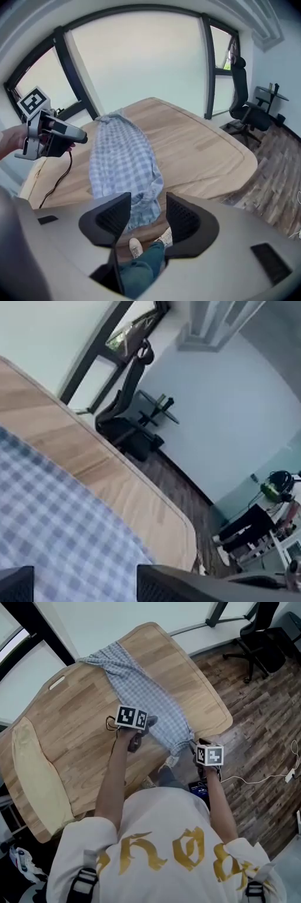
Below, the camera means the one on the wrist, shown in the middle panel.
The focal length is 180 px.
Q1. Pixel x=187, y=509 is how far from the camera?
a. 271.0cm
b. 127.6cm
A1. a. 271.0cm

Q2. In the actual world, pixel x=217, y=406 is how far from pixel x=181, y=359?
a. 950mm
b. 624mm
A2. a. 950mm

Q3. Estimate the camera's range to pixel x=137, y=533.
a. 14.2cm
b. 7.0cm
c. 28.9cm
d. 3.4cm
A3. c. 28.9cm

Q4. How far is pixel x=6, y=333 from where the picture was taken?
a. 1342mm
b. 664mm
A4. b. 664mm

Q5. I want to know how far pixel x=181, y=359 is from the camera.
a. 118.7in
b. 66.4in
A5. a. 118.7in

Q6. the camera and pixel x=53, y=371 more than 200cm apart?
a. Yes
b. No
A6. b. No

